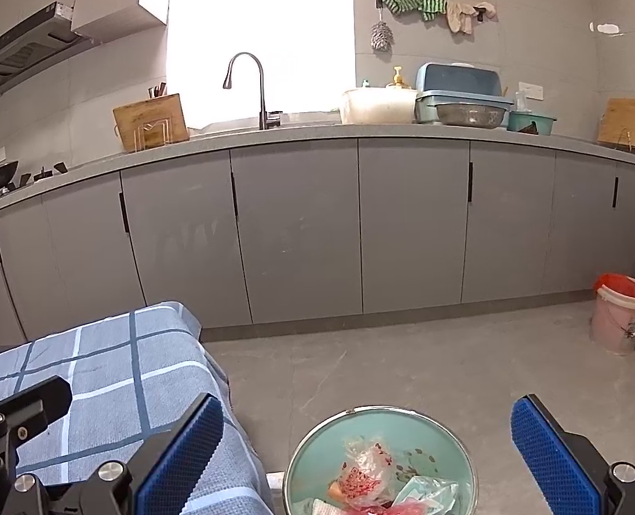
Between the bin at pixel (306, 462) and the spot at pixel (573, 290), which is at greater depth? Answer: spot at pixel (573, 290)
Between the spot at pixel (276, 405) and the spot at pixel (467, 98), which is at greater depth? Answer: spot at pixel (467, 98)
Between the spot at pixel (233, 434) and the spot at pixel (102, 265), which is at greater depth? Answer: spot at pixel (102, 265)
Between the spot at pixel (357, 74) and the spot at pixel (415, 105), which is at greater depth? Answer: spot at pixel (357, 74)
